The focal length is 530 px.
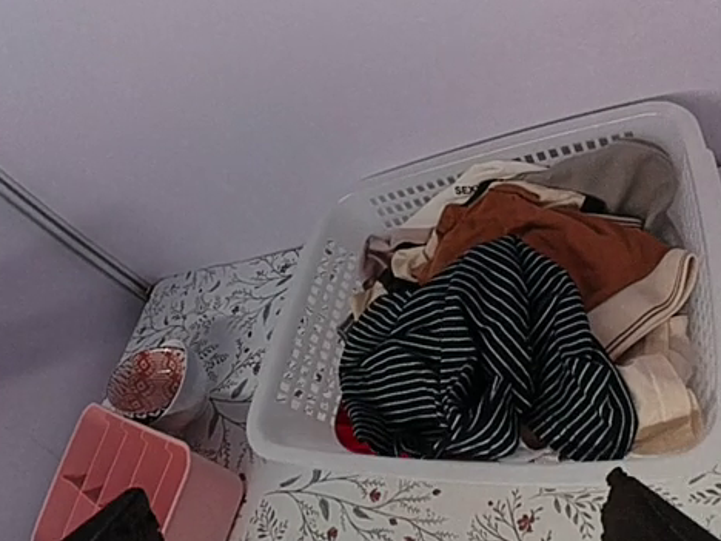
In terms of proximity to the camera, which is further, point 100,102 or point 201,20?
point 100,102

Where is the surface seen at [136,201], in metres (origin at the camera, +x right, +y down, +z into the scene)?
(-0.324, -0.098, 0.708)

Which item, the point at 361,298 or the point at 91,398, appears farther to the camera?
the point at 91,398

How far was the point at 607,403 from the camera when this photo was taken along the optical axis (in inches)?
9.71

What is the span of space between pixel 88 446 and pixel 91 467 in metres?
0.035

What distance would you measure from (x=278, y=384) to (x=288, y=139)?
0.246 meters

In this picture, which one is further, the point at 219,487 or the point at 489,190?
the point at 219,487

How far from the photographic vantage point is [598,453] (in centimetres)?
23.9

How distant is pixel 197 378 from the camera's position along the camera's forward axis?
0.595m

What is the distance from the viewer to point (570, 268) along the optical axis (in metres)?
0.330

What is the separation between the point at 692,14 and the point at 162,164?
58.1 centimetres

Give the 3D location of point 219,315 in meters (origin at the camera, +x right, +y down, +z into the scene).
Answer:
(-0.199, 0.064, 0.724)

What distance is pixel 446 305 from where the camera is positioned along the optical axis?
0.335 metres

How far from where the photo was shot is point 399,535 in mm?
381

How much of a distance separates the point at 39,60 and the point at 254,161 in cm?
29.1

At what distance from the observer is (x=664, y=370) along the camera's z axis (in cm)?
25.0

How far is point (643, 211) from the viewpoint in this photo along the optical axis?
34.9 cm
